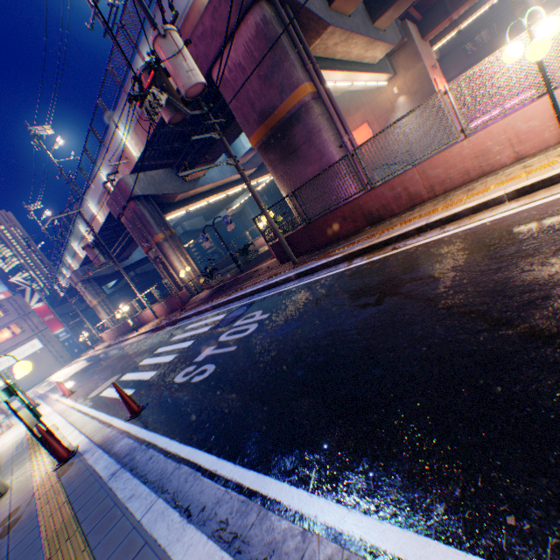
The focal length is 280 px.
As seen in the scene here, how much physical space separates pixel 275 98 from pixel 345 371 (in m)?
10.3

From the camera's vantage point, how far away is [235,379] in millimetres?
4762

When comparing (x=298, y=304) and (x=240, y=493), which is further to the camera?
(x=298, y=304)

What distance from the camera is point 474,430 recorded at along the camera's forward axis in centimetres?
192

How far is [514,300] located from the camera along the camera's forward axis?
9.21 feet

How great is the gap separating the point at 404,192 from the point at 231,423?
23.7 feet

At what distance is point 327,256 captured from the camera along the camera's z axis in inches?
332

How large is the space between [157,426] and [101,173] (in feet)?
71.0

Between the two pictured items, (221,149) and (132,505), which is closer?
(132,505)

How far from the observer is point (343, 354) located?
3629 mm

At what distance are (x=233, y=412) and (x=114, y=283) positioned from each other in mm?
60639

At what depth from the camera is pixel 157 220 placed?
19.3 m

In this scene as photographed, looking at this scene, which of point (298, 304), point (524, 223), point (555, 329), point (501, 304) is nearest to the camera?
point (555, 329)

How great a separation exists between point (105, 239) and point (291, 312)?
30700 millimetres

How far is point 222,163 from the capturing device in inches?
358

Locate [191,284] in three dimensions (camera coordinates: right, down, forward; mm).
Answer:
(-6185, 335, 19500)

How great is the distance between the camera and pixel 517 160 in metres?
6.19

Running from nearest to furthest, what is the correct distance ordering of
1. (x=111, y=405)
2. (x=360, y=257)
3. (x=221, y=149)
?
1. (x=360, y=257)
2. (x=111, y=405)
3. (x=221, y=149)

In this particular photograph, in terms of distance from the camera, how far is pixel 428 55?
22.8 metres

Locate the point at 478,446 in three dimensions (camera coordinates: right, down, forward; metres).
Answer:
(1.28, 1.08, 1.81)

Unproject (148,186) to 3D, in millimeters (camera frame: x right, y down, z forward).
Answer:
(-9031, -6391, 19203)

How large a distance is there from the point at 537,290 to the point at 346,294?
2991 mm

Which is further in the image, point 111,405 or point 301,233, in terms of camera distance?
point 301,233
